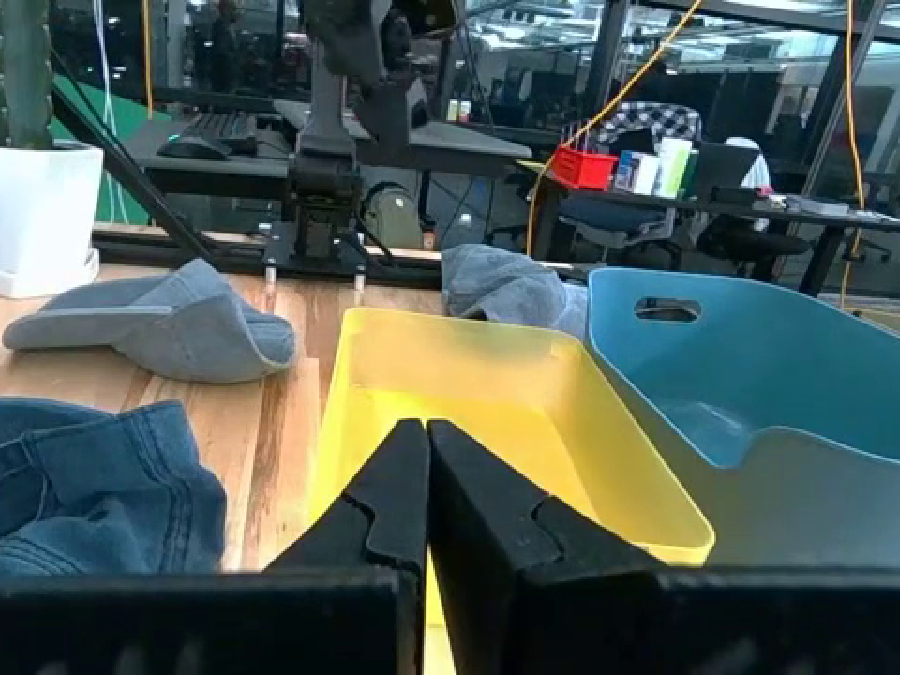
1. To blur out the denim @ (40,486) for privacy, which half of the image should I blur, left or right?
left
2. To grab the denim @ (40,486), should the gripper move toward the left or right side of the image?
left
